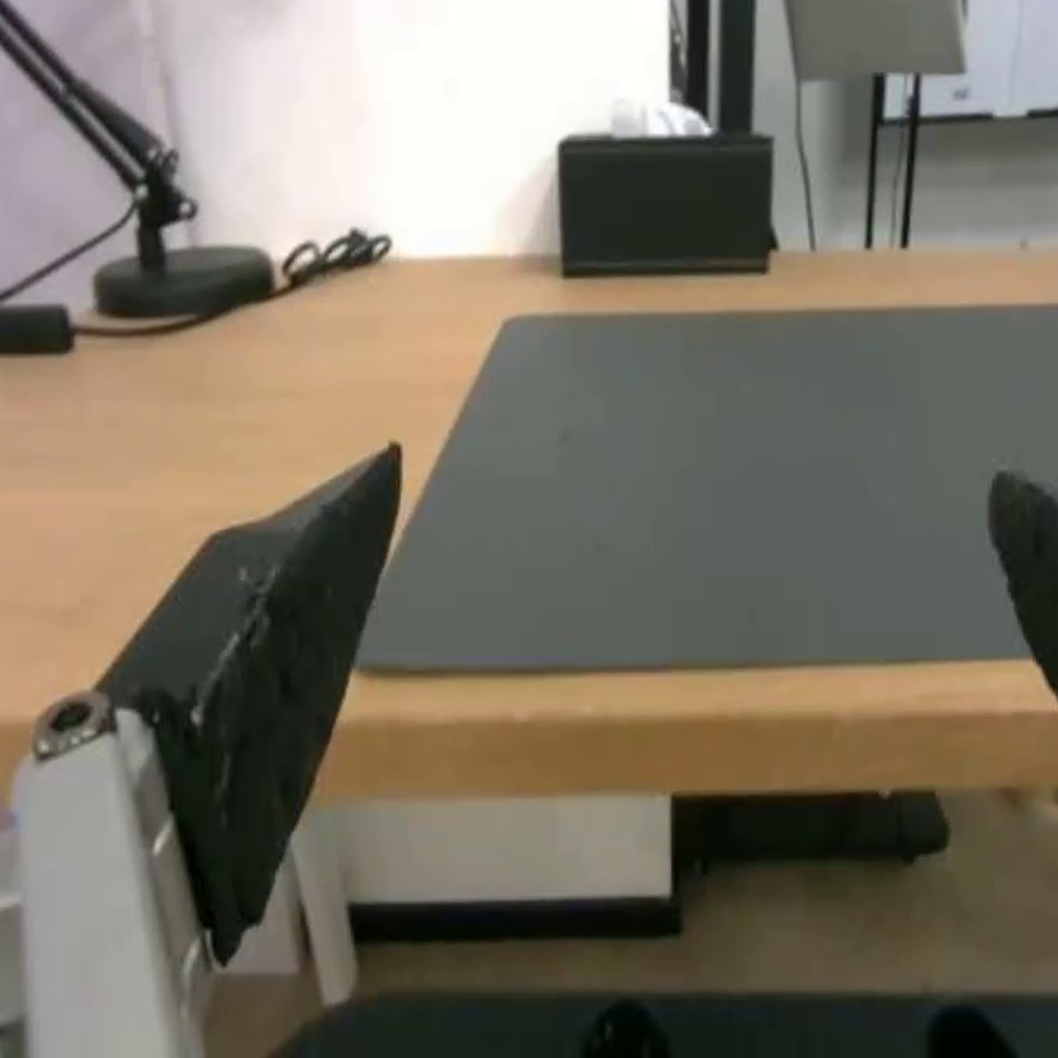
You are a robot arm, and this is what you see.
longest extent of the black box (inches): 8
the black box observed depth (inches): 29
